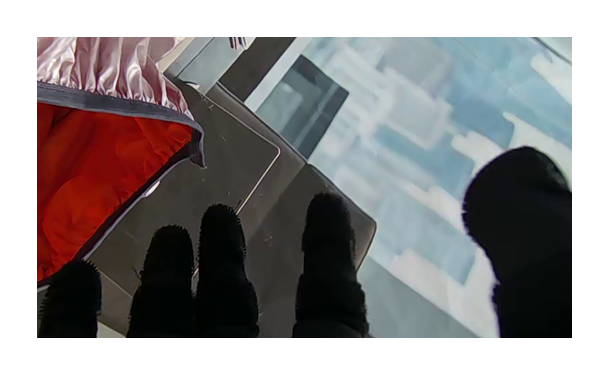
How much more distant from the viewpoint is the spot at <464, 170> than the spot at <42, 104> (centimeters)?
48.8cm

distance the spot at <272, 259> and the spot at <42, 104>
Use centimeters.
38.9cm

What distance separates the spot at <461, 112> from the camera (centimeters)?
78.7cm

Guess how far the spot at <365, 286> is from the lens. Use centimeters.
63.3cm

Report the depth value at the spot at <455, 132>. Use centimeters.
77.1cm

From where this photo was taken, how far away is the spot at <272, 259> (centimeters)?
57.3cm

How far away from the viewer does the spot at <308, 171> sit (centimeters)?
64.1cm

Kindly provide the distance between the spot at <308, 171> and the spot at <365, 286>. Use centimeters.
20.8cm

